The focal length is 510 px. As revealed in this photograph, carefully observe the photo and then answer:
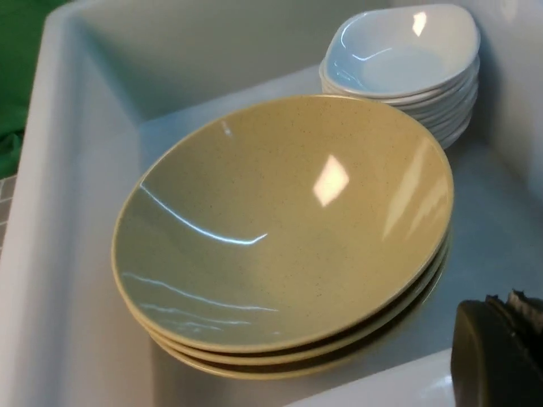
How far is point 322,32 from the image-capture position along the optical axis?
597 millimetres

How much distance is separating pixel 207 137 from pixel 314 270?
0.13 meters

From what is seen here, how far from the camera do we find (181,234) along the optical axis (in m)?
0.38

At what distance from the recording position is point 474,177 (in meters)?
0.45

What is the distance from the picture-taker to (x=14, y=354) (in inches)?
10.08

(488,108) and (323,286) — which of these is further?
(488,108)

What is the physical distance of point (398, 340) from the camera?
0.36 meters

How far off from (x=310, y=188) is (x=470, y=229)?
0.14 meters

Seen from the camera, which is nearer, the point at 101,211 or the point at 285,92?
the point at 101,211

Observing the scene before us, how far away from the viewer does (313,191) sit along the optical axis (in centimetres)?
40.6

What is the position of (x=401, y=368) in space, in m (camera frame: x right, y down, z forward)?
(0.053, 0.067, 0.205)

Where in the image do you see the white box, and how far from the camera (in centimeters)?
[55,198], 34.9 centimeters

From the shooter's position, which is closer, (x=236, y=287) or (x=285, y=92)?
(x=236, y=287)

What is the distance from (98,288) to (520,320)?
296 millimetres

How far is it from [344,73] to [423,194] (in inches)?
6.09

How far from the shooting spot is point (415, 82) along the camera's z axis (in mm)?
415

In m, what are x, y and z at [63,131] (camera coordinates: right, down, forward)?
(-0.158, -0.054, 0.403)

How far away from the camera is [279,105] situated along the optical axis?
399 millimetres
